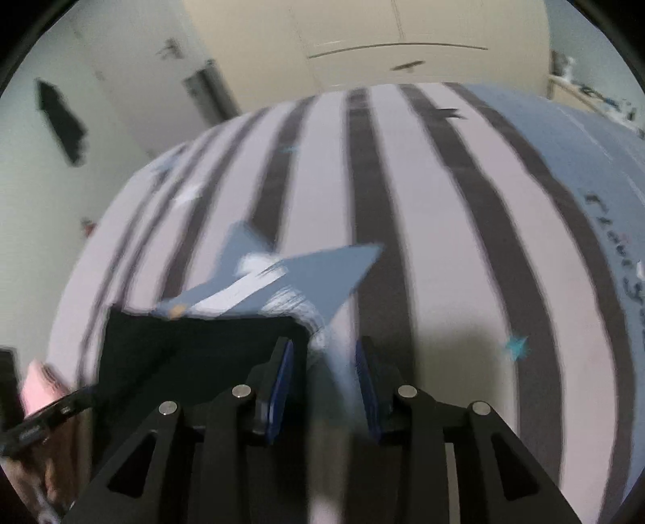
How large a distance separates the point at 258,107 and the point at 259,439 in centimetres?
118.1

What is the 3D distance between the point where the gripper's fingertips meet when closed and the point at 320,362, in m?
0.01

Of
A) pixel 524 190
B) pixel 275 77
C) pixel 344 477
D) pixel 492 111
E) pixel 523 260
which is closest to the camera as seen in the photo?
pixel 344 477

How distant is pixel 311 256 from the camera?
0.584ft

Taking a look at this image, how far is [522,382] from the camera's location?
0.10m

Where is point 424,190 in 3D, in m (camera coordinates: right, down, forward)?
(0.083, -0.072, 0.182)

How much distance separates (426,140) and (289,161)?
15.1cm

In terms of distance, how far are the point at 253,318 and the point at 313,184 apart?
0.13 m

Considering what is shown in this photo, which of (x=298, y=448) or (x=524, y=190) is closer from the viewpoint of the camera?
(x=298, y=448)

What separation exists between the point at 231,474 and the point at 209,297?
0.518ft

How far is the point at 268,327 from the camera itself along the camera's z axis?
0.514ft

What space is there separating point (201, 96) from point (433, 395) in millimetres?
1412

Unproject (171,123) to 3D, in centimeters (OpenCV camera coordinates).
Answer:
(-109.5, -113.7, 130.9)

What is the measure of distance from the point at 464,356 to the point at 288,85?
1107 millimetres

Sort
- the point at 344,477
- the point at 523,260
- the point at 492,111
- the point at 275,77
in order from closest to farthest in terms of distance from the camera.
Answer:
the point at 344,477
the point at 523,260
the point at 492,111
the point at 275,77

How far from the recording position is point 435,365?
0.387ft

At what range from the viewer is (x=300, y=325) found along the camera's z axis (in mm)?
151

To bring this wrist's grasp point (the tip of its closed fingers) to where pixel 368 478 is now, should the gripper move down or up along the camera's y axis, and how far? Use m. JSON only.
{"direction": "down", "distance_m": 0.065}

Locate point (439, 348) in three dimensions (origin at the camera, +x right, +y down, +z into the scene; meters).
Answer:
(0.064, 0.038, 0.122)

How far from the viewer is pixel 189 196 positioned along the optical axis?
284mm

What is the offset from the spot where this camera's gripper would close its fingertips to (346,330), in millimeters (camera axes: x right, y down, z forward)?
(13, -6, 13)

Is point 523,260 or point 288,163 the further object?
point 288,163

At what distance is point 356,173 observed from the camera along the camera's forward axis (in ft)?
0.70

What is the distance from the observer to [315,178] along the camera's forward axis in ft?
0.73

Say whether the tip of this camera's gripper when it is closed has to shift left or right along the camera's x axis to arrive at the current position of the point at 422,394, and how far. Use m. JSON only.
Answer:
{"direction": "right", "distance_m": 0.033}

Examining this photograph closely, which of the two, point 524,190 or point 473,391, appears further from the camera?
point 524,190

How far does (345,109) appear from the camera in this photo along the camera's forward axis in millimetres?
303
